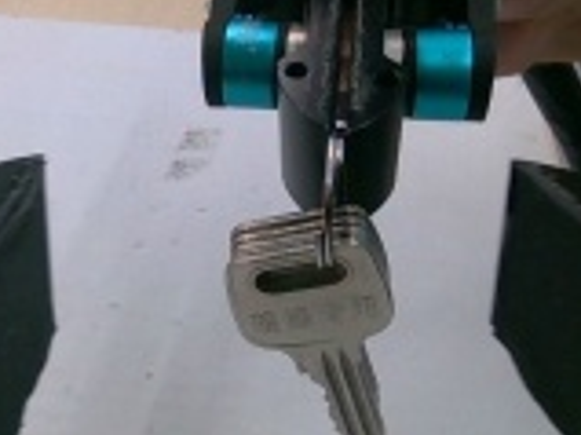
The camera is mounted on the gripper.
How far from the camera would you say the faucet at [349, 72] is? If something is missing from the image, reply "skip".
skip
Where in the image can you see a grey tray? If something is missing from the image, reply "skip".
skip
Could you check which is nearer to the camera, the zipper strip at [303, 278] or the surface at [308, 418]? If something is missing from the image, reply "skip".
skip
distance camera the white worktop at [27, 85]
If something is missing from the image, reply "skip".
51 cm.
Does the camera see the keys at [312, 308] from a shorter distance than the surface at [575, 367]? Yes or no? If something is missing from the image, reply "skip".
No.
